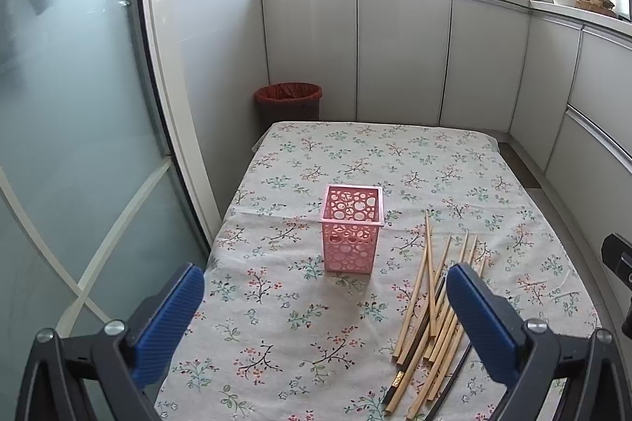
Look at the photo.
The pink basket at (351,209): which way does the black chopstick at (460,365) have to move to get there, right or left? left
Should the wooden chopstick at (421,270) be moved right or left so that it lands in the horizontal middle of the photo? left
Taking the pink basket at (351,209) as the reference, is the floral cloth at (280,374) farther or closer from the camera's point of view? closer
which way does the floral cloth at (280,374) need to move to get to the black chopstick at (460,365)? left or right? right
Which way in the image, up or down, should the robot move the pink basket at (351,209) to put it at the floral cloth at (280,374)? down
